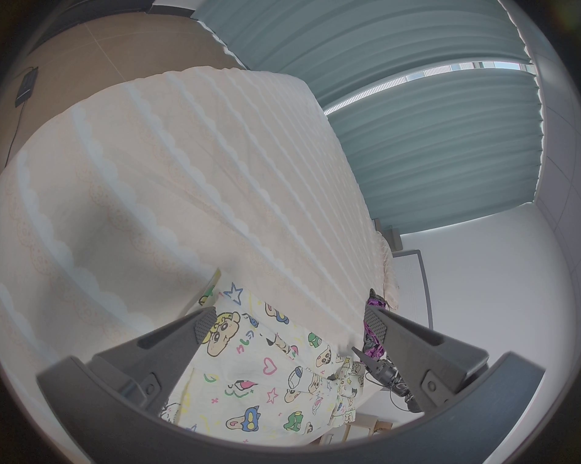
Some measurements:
> Of the surface at (269, 377) and the surface at (324, 117), which has the smaller depth? Use a full sentence.
Comparing how far the surface at (269, 377) and the surface at (324, 117) are from the camera, the nearer is the surface at (269, 377).
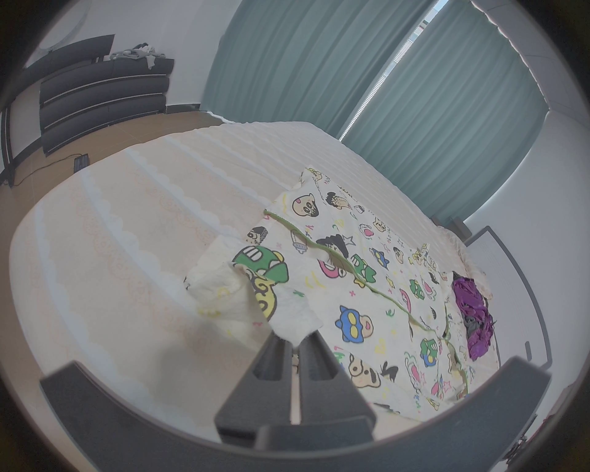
> Of the surface at (310, 97) and the surface at (237, 100), which has the smaller depth? Use a full sentence.
Comparing how far the surface at (310, 97) and the surface at (237, 100) are from the camera, the nearer is the surface at (310, 97).
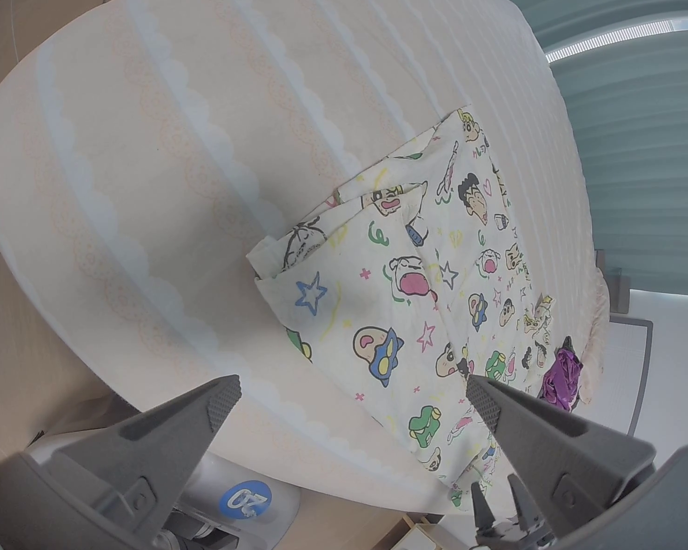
> Of the surface at (231, 359) and the surface at (136, 209), which has the smaller depth? Use a full sentence.
Comparing how far the surface at (231, 359) and the surface at (136, 209) are from the camera, the nearer is the surface at (136, 209).
